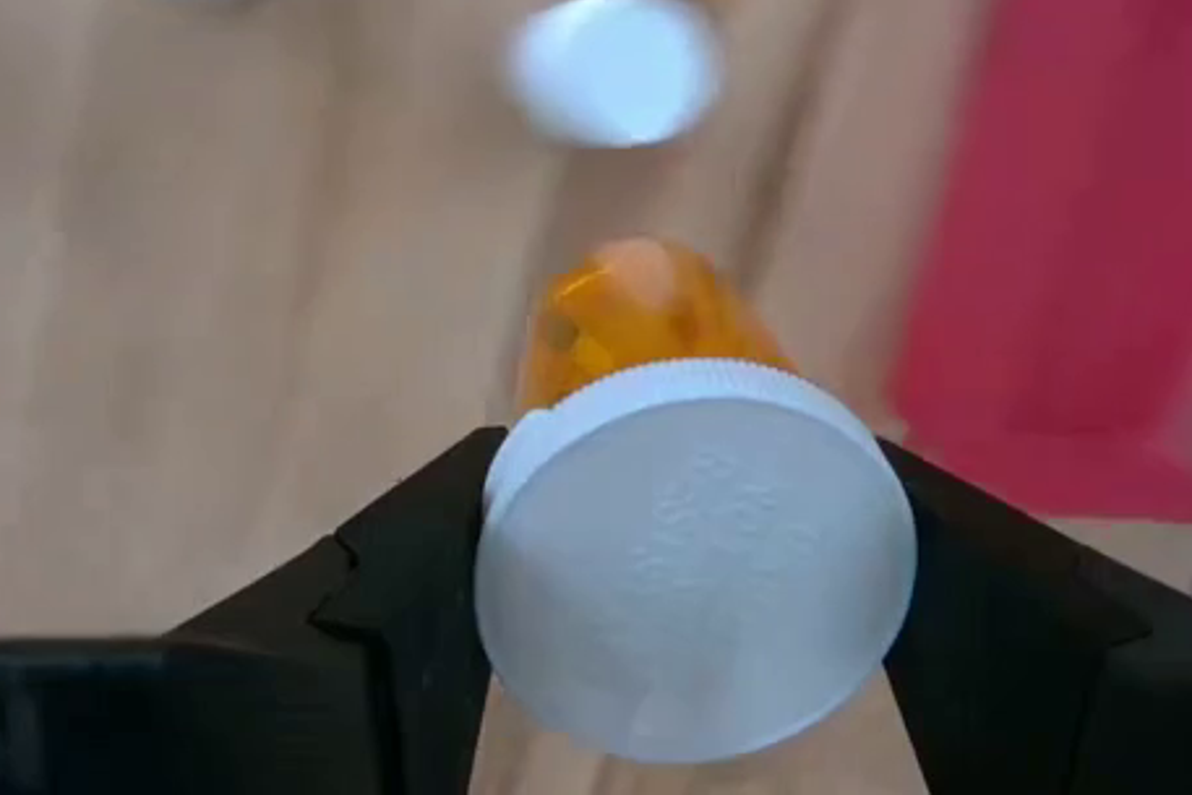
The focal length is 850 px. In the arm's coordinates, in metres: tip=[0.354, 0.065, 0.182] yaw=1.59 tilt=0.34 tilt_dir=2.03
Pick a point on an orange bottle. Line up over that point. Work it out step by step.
Orange bottle: pixel (650, 324)
Going straight down, the gripper lands at: (695, 480)
Offset right in the image ≈ -0.005 m
Offset up in the image ≈ 0.021 m
Image right, in the arm's axes = (cos(yaw), sin(yaw)) = (cos(1.59), sin(1.59)) = (-0.019, 1.000)
Image up, in the arm's axes = (-sin(yaw), cos(yaw)) = (-1.000, -0.019)
Move = offset right * image right + offset up * image up = -0.005 * (-0.019, 1.000) + 0.021 * (-1.000, -0.019) = (-0.021, -0.005) m
Goal = tip + move = (0.354, 0.065) + (-0.021, -0.005) = (0.333, 0.060) m
Distance to move = sqrt((-0.021)^2 + (-0.005)^2) = 0.022 m
Lined up to begin with (within 0.02 m)? 0.022 >= 0.02, so no
